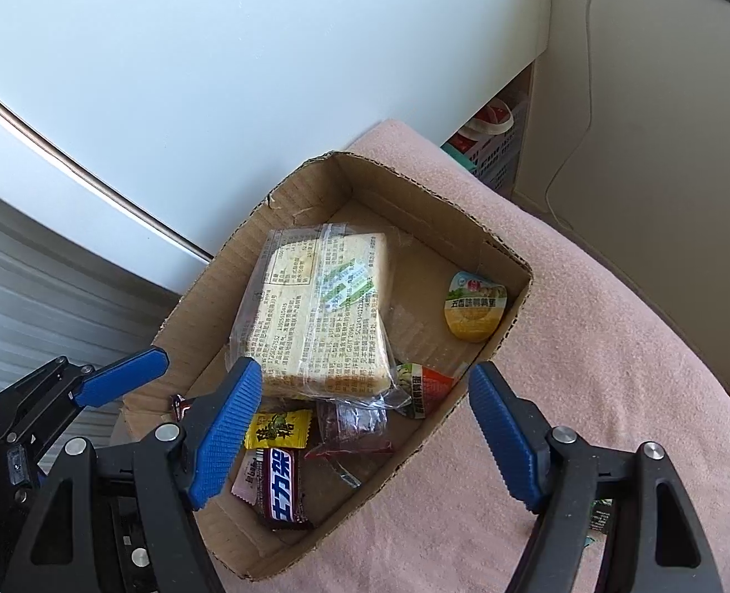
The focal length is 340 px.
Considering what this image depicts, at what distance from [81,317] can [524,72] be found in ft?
2.671

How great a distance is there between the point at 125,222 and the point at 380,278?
0.172 meters

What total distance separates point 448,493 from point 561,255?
0.175m

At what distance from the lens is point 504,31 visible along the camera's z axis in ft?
1.069

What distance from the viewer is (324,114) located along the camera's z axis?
0.256 metres

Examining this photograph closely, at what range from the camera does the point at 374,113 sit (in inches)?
11.55

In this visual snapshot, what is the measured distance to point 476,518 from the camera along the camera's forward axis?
177mm

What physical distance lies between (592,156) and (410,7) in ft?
1.697

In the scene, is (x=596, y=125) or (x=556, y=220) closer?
(x=596, y=125)

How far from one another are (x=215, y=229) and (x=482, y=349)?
0.218 m

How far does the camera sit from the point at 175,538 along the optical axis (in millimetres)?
43

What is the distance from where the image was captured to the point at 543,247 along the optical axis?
21.4 cm

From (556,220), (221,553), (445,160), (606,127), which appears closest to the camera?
(221,553)

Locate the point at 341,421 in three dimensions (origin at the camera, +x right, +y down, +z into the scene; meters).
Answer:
(-0.013, 0.070, 0.184)

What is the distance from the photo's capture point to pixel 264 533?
7.68 inches

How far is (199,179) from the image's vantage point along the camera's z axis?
0.214m

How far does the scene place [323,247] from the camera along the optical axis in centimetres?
20.1

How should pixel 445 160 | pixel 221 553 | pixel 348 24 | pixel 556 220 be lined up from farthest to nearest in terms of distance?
pixel 556 220 → pixel 445 160 → pixel 348 24 → pixel 221 553

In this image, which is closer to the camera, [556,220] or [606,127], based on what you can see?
[606,127]

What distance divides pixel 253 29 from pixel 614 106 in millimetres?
566

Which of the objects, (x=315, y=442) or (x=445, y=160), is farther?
(x=445, y=160)

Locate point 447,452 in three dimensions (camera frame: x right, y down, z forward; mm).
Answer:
(52, 98, 196)

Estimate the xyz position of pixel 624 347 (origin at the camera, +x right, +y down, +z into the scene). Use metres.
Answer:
(0.173, 0.036, 0.179)
